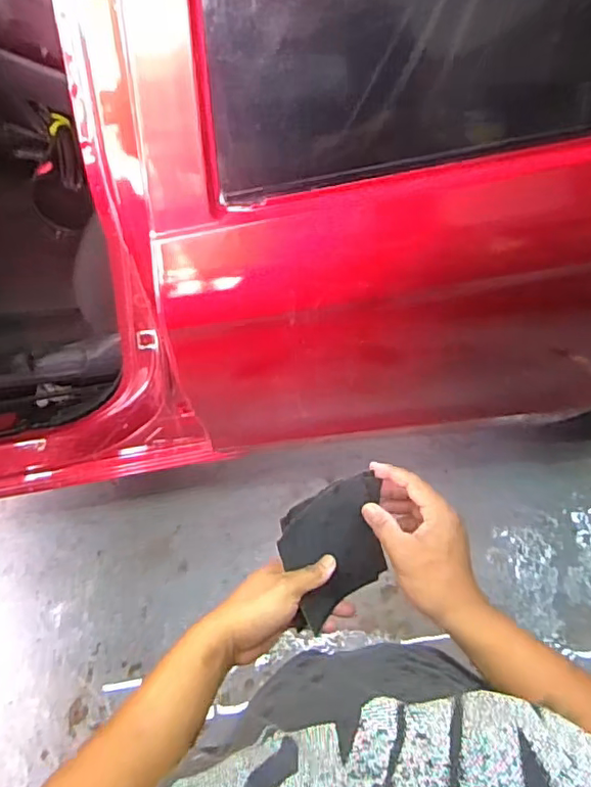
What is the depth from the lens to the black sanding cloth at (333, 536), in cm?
59.3
